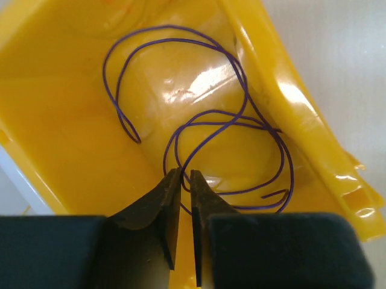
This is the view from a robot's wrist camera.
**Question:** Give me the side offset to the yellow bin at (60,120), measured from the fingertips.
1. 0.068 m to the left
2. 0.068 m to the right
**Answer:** 1

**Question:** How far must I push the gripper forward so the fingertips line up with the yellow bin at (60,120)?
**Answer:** 0.012 m

